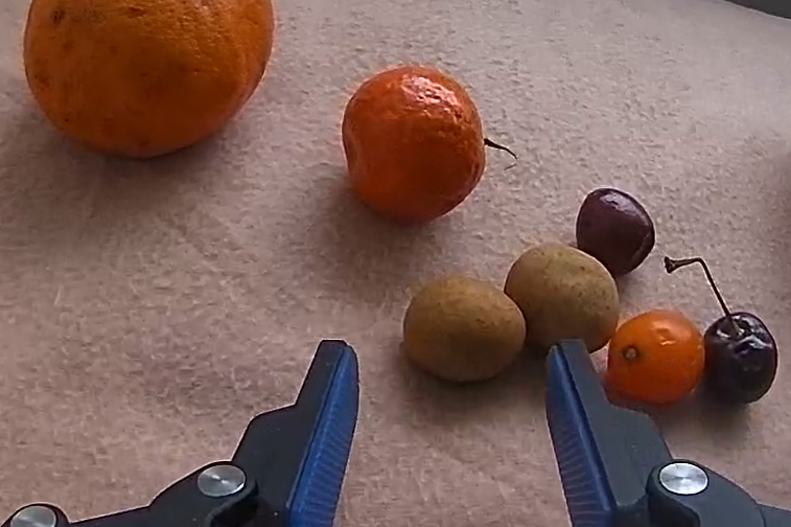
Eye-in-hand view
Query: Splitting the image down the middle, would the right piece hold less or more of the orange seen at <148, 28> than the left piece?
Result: less
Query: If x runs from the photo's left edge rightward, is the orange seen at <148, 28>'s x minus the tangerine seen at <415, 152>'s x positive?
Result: no
